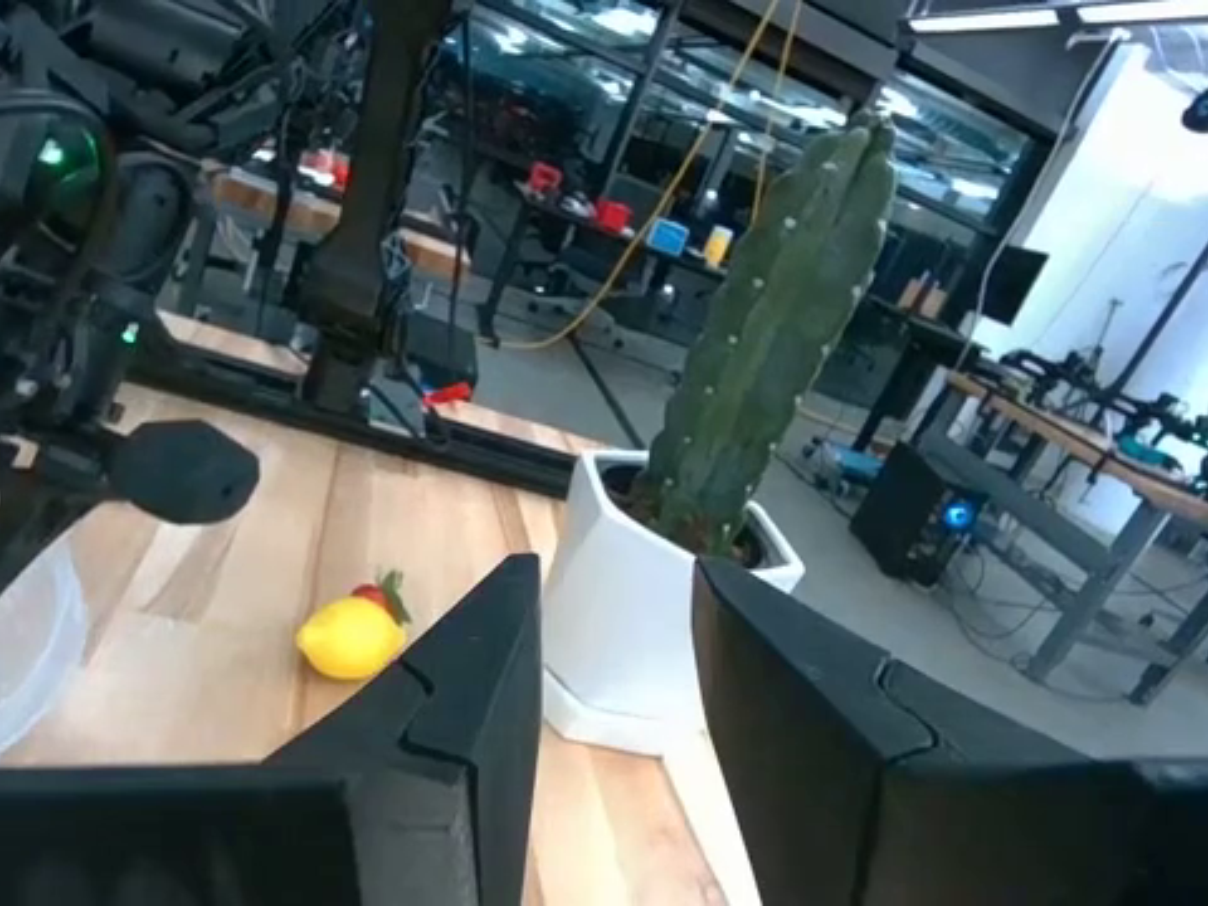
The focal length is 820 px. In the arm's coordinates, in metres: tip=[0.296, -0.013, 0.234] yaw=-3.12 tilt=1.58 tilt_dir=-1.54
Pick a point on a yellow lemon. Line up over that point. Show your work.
Yellow lemon: pixel (348, 640)
Where the gripper would land: below the image
Error right in the image ≈ -0.047 m
Error up in the image ≈ 0.274 m
Image right, in the arm's axes = (cos(yaw), sin(yaw)) = (cos(-3.12), sin(-3.12)) = (-1.000, -0.022)
Image up, in the arm's axes = (-sin(yaw), cos(yaw)) = (0.022, -1.000)
Move = error right × image right + error up × image up = -0.047 × (-1.000, -0.022) + 0.274 × (0.022, -1.000) = (0.053, -0.273) m
Target = tip + move = (0.296, -0.013) + (0.053, -0.273) = (0.349, -0.286) m
Distance to move = √(0.053² + (-0.273)²) = 0.278 m
Lined up before moving (within 0.02 m)? 0.278 ≥ 0.02, so no
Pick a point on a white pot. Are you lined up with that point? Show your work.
White pot: pixel (622, 703)
Where the gripper would land: below the image
Error right in the image ≈ 0.110 m
Error up in the image ≈ 0.297 m
Image right, in the arm's axes = (cos(yaw), sin(yaw)) = (cos(-3.12), sin(-3.12)) = (-1.000, -0.022)
Image up, in the arm's axes = (-sin(yaw), cos(yaw)) = (0.022, -1.000)
Move = error right × image right + error up × image up = 0.110 × (-1.000, -0.022) + 0.297 × (0.022, -1.000) = (-0.103, -0.299) m
Target = tip + move = (0.296, -0.013) + (-0.103, -0.299) = (0.193, -0.312) m
Distance to move = √((-0.103)² + (-0.299)²) = 0.316 m
Lined up (within 0.02 m)? 0.316 ≥ 0.02, so no
